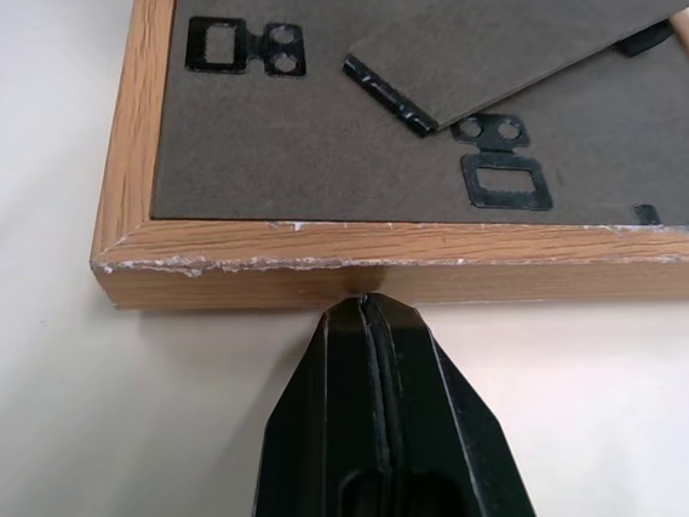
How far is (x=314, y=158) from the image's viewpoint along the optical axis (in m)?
0.100

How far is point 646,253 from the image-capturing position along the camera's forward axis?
10.3 centimetres

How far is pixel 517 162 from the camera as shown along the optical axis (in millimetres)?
113

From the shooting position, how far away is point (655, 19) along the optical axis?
0.147 metres

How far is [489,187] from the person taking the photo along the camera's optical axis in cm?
10.6

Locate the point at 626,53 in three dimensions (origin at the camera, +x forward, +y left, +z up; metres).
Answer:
(0.138, -0.081, 0.059)

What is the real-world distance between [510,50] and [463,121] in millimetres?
28

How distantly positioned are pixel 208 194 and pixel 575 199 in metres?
0.081

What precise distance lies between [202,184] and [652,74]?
12.9 centimetres

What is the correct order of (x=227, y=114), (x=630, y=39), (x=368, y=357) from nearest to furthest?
1. (x=368, y=357)
2. (x=227, y=114)
3. (x=630, y=39)

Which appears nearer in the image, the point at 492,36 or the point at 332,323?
the point at 332,323

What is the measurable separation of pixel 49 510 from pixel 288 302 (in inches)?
2.26

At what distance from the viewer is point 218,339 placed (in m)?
0.102

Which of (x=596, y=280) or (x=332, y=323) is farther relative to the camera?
(x=596, y=280)

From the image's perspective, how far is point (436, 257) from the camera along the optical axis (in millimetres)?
93

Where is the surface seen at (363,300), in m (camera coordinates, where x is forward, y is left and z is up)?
(0.084, -0.003, -0.007)

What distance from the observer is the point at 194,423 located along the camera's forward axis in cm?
9.5
